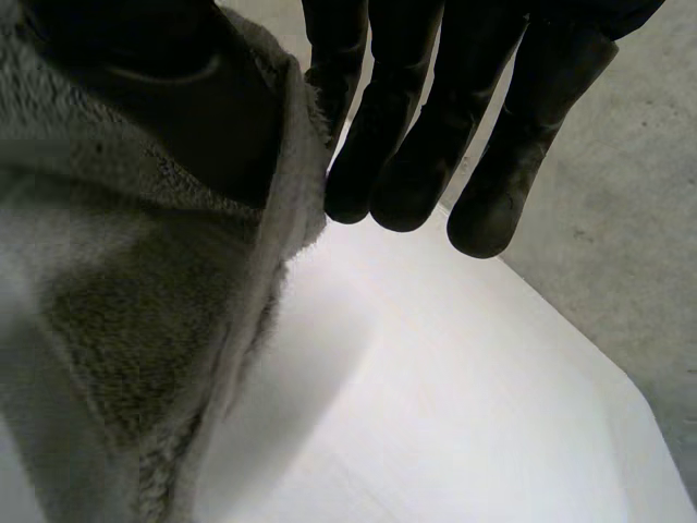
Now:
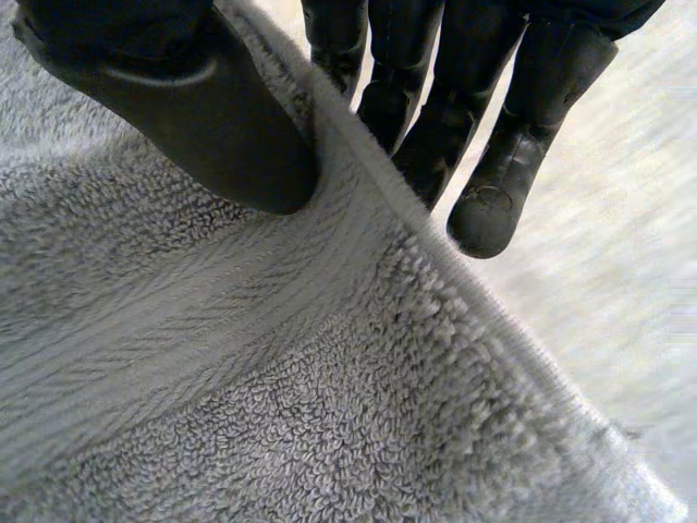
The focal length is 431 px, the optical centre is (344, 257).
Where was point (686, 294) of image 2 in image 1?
out of view
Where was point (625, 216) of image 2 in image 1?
out of view
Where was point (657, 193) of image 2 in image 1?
out of view
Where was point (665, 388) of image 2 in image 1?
out of view
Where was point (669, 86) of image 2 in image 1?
out of view
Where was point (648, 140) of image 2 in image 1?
out of view
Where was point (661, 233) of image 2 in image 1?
out of view
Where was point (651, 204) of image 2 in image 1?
out of view
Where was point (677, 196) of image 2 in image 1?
out of view
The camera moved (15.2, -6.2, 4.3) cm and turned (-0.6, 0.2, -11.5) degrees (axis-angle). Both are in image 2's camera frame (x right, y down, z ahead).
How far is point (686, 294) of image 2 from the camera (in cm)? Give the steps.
Match in image 1: out of view, so can't triangulate
Depth by eye: about 49.3 cm
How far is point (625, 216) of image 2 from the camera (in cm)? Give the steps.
Match in image 1: out of view, so can't triangulate
Depth by eye: about 50.1 cm
